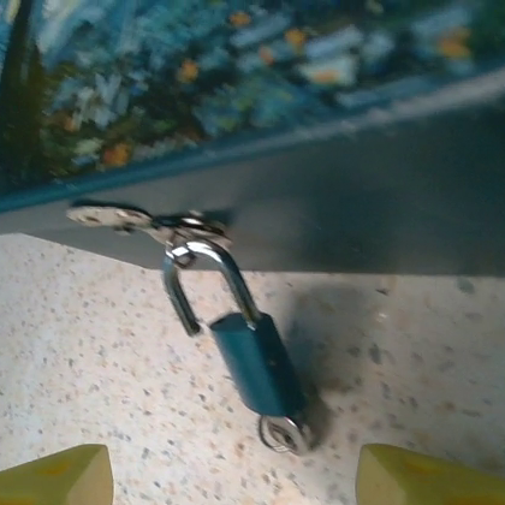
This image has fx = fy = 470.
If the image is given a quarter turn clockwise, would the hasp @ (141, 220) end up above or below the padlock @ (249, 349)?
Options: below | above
above
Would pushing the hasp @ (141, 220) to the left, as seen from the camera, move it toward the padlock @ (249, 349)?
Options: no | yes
no
